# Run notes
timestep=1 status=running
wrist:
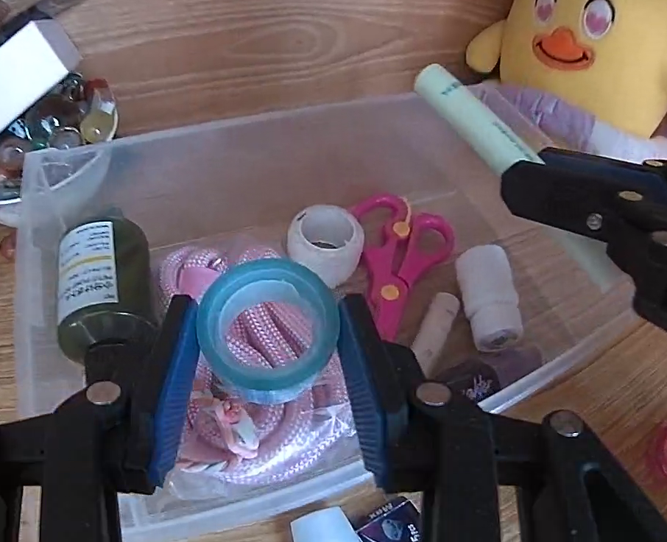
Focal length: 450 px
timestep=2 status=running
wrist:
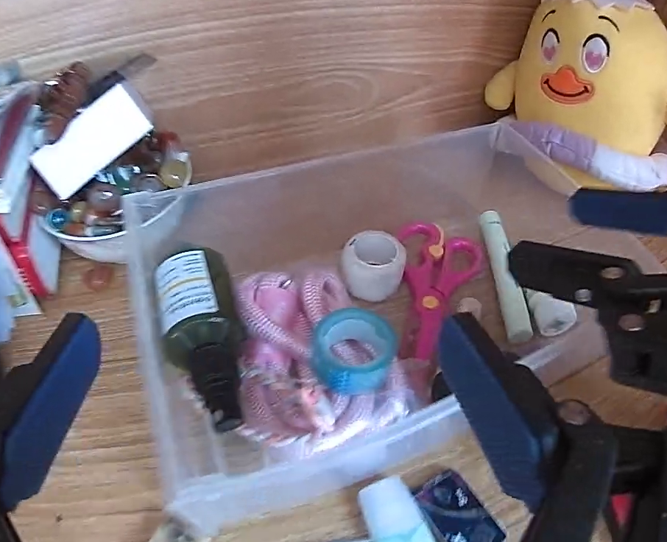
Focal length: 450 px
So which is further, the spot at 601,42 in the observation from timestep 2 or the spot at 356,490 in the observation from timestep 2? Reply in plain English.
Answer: Between the spot at 601,42 in the observation from timestep 2 and the spot at 356,490 in the observation from timestep 2, the more distant from the lens is the spot at 601,42 in the observation from timestep 2.
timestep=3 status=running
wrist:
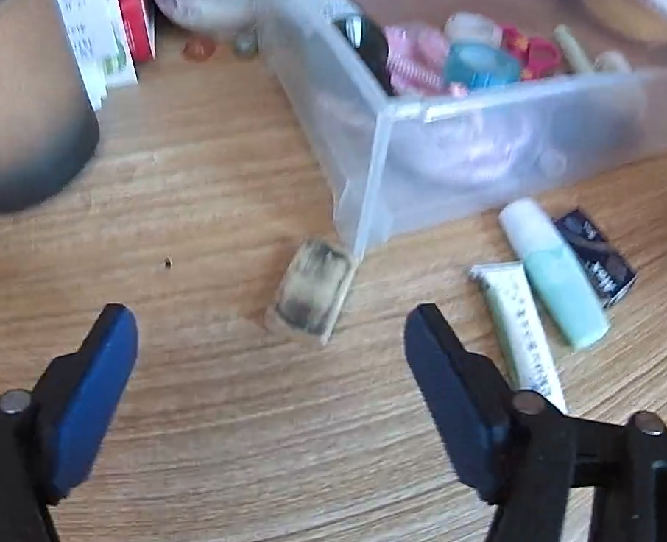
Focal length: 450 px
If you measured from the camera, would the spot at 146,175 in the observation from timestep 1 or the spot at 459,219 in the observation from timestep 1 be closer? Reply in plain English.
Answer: Of the spot at 146,175 in the observation from timestep 1 and the spot at 459,219 in the observation from timestep 1, the one in front from the camera's view is the spot at 146,175 in the observation from timestep 1.
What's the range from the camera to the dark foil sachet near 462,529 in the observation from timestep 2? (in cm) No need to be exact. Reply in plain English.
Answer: The camera is separated from the dark foil sachet near 462,529 in the observation from timestep 2 by 18cm.
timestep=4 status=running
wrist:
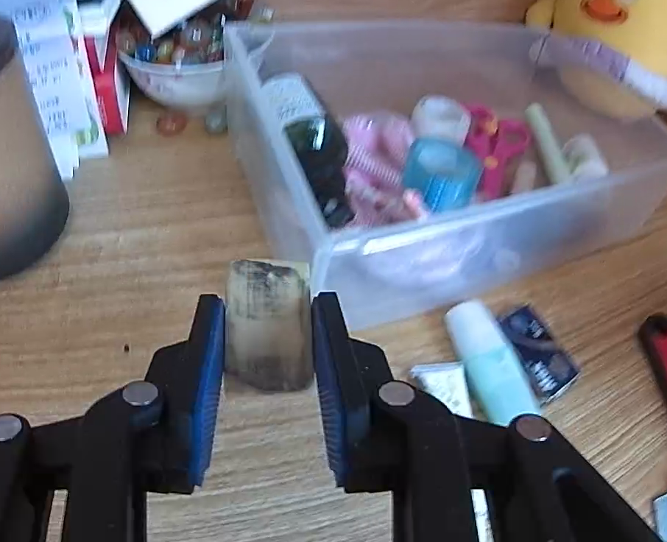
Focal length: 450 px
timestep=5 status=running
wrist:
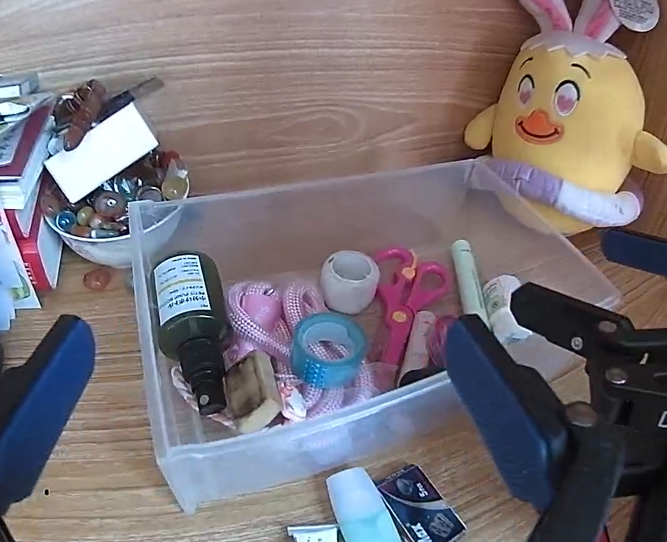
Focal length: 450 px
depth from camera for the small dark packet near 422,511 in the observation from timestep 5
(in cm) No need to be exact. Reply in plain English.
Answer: The image puts the small dark packet near 422,511 in the observation from timestep 5 at a depth of 20cm.
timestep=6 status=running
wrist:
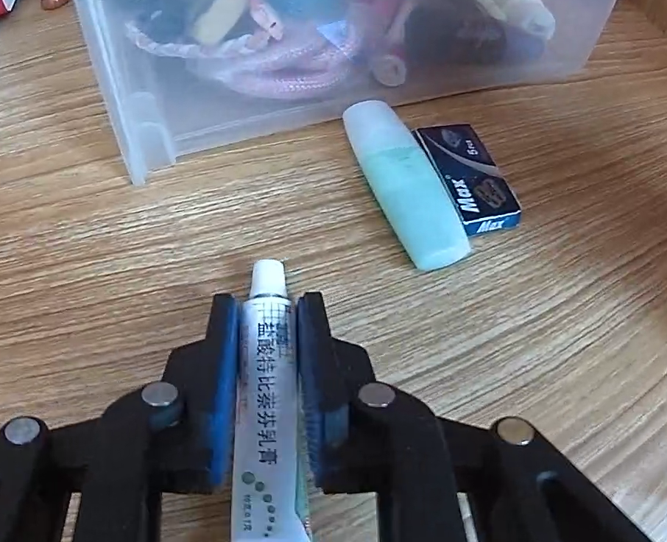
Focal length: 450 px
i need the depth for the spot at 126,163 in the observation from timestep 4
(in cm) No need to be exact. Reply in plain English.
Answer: The image puts the spot at 126,163 in the observation from timestep 4 at a depth of 25cm.
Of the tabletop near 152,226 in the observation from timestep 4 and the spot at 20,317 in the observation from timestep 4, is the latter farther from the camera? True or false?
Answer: False
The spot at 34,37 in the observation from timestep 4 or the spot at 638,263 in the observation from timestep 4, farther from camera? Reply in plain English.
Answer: Of the spot at 34,37 in the observation from timestep 4 and the spot at 638,263 in the observation from timestep 4, the more distant from the viewpoint is the spot at 638,263 in the observation from timestep 4.
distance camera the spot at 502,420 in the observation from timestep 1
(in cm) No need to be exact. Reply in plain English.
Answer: The estimated depth of the spot at 502,420 in the observation from timestep 1 from the camera is 8cm.
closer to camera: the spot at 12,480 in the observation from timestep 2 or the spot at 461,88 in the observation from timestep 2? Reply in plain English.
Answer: Of the spot at 12,480 in the observation from timestep 2 and the spot at 461,88 in the observation from timestep 2, the camera is closer to the spot at 12,480 in the observation from timestep 2.
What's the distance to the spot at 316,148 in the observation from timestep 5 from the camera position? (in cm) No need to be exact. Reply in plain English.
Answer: In camera coordinates, the spot at 316,148 in the observation from timestep 5 has a depth of 39cm.
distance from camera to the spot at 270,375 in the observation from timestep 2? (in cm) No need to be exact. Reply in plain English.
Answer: The depth of the spot at 270,375 in the observation from timestep 2 is 21cm.
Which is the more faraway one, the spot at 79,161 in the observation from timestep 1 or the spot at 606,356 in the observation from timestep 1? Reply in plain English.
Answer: Between the spot at 606,356 in the observation from timestep 1 and the spot at 79,161 in the observation from timestep 1, the one that lies farther from the camera is the spot at 606,356 in the observation from timestep 1.
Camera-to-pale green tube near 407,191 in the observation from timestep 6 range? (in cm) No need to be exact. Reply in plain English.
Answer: The estimated depth of the pale green tube near 407,191 in the observation from timestep 6 from the camera is 15cm.
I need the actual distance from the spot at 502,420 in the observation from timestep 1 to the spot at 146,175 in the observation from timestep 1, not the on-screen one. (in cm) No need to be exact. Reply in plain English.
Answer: Taking depth into account, the spot at 502,420 in the observation from timestep 1 and the spot at 146,175 in the observation from timestep 1 are 18cm apart.
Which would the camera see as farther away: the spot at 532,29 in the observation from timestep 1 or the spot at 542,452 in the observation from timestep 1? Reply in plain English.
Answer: Of the spot at 532,29 in the observation from timestep 1 and the spot at 542,452 in the observation from timestep 1, the more distant from the viewpoint is the spot at 532,29 in the observation from timestep 1.
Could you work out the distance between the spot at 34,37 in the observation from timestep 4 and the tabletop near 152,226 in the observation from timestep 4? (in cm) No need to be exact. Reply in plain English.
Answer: The straight-line distance between the spot at 34,37 in the observation from timestep 4 and the tabletop near 152,226 in the observation from timestep 4 is 12cm.
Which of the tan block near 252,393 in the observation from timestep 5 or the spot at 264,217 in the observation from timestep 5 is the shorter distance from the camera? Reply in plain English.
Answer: Comparing the tan block near 252,393 in the observation from timestep 5 and the spot at 264,217 in the observation from timestep 5, the smaller distance from the camera belongs to the tan block near 252,393 in the observation from timestep 5.
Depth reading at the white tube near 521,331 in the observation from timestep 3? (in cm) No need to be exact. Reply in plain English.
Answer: Relative to the camera, the white tube near 521,331 in the observation from timestep 3 sits at a depth of 16cm.
